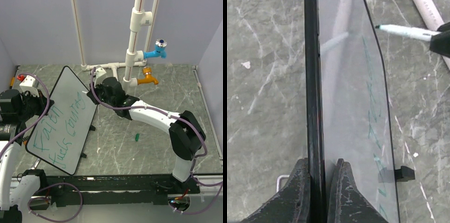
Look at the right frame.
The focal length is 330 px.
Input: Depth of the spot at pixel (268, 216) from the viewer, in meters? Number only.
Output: 0.081
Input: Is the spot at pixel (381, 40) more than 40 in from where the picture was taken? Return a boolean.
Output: False
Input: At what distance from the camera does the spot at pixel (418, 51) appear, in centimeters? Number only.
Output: 50.8
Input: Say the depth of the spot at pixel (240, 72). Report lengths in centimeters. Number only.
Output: 43.0
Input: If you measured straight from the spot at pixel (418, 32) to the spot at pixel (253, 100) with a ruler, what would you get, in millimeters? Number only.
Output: 234
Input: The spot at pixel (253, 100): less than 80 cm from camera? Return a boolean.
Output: True
